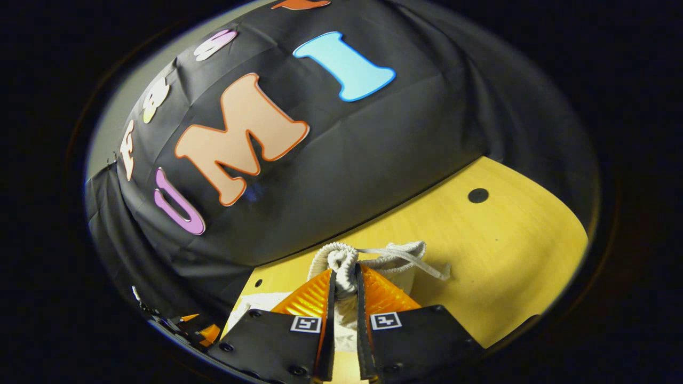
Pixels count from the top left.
Length of the straight line joining the gathered waist located at column 341, row 261 and the point at column 215, row 185 in mm? Tell me briefly.
=> Roughly 508 mm in a straight line.
How far does the camera sit from the point at column 470, row 179 in mm? Answer in a sentence.
=> That's 398 mm.
The gathered waist located at column 341, row 261 or the point at column 474, row 163: which one is farther away from the camera? Tell me briefly.
=> Probably the point at column 474, row 163.
Please report the distance between the lens and the point at column 286, row 230. (in mm) Tell me briefly.
=> Somewhere near 537 mm.
For this image, determine the depth of the point at column 215, row 185. (in mm) Answer in a sentence.
=> It's 436 mm away.
Quick check: how far is the point at column 474, row 163 from the point at column 476, row 201 in mm? Tell me briefly.
=> Straight line: 212 mm.
Which of these two is further from the camera: the point at column 240, row 201, the point at column 476, row 201? Answer in a sentence.
=> The point at column 240, row 201 lies farther out.
Can you estimate how far the point at column 286, row 230 is from the point at column 254, row 118 in mm? Answer in a sentence.
=> My estimate is 407 mm.
